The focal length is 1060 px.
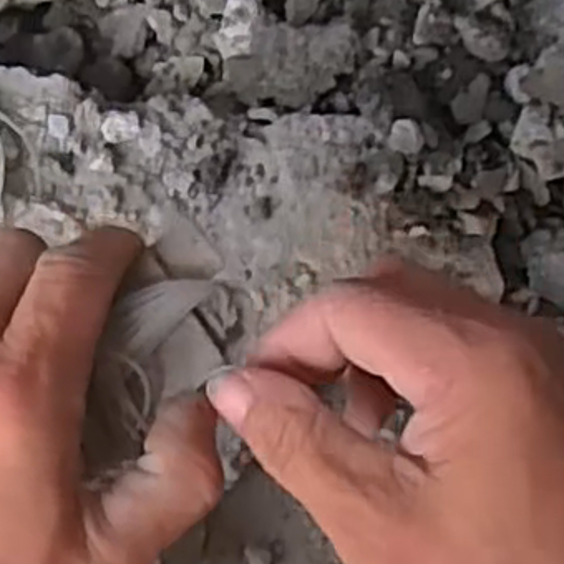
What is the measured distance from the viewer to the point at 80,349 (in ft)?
0.935

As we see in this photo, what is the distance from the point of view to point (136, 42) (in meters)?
0.562

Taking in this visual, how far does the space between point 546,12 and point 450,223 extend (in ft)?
0.428

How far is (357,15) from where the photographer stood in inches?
21.23

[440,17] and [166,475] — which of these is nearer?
[166,475]

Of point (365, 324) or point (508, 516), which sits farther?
point (365, 324)

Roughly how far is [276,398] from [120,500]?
50 millimetres

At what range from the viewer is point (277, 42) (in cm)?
51.4

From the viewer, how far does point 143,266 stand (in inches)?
12.61

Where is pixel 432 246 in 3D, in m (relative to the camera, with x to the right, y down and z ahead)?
(0.073, -0.018, 0.523)

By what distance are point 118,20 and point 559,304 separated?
280 mm

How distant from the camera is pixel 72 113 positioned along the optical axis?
51.3 centimetres

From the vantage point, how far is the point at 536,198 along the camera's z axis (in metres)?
0.557

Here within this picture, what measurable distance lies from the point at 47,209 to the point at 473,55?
0.232 m

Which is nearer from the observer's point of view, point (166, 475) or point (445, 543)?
point (445, 543)

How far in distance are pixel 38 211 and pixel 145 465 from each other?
227 millimetres

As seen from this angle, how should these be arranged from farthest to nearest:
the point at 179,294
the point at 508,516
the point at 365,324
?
the point at 179,294 → the point at 365,324 → the point at 508,516

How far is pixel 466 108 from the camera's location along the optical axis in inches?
21.20

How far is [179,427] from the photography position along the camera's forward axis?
298 millimetres

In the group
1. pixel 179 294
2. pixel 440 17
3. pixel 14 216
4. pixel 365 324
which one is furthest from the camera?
pixel 440 17

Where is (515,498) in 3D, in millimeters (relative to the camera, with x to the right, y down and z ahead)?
(54, 50, 252)

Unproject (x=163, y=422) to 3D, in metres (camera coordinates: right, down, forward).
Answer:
(-0.034, 0.040, 0.300)

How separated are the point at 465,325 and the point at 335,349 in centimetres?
3.6
